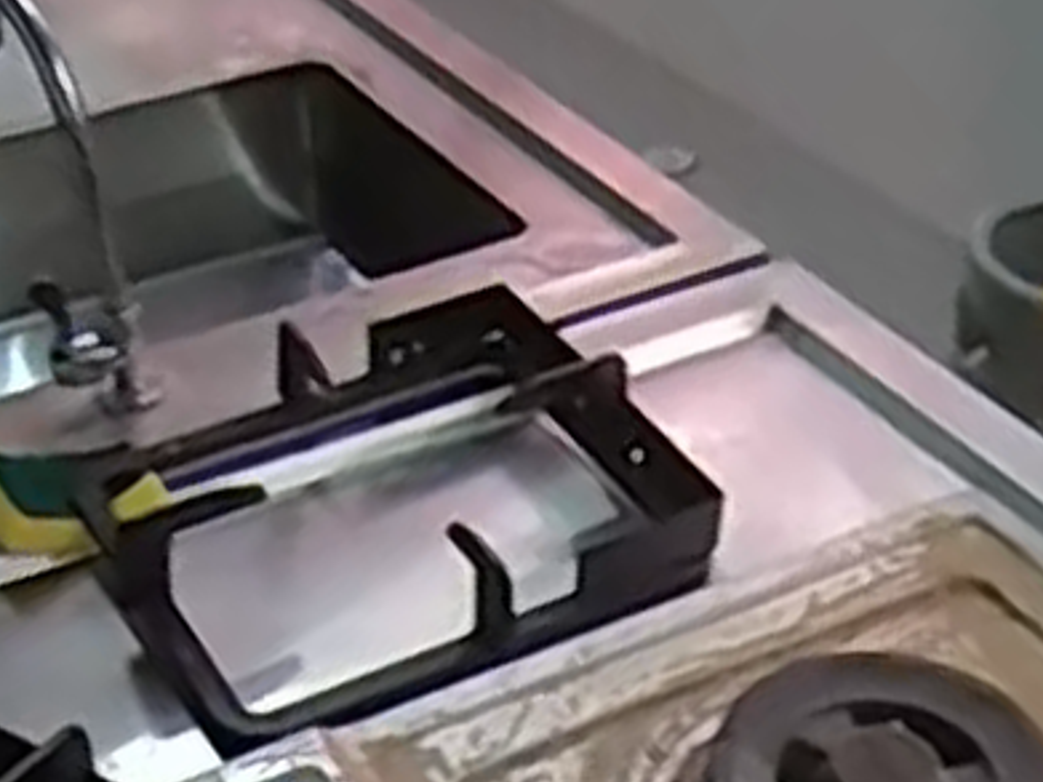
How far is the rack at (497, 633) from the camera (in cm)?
98.6
